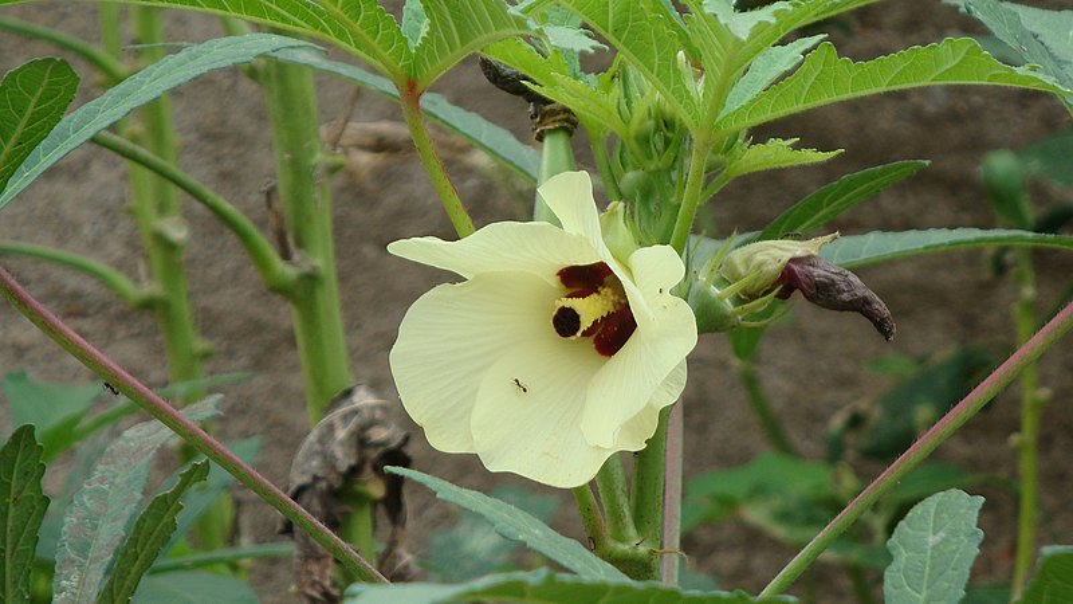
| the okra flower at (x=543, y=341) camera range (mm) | 528 |
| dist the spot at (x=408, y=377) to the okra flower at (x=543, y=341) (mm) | 38 |
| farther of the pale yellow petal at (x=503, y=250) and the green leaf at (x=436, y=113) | green leaf |
